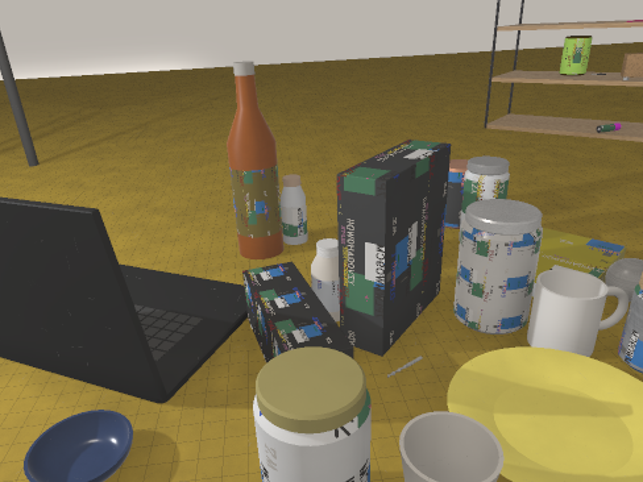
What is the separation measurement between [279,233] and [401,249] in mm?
317

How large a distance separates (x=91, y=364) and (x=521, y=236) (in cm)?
48.0

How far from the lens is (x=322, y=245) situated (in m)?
0.61

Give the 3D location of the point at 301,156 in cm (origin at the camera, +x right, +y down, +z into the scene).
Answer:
(-6.0, -24.4, 144.0)

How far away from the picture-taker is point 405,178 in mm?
519

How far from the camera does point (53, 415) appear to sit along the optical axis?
1.625ft

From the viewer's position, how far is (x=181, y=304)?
0.67m

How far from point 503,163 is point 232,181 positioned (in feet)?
1.37

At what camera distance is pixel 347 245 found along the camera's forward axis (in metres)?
0.54

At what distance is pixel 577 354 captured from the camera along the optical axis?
532mm

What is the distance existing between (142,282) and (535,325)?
536 millimetres

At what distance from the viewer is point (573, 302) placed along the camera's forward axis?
0.52 m

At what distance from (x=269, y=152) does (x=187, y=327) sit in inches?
11.68

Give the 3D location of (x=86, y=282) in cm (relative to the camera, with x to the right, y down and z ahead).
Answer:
(-21.1, 3.7, 43.9)

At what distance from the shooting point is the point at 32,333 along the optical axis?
526 mm

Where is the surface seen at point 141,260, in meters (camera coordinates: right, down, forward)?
(-0.305, 0.032, 0.832)

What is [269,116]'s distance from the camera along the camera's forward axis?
6.784ft

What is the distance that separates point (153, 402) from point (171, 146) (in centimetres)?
125.4
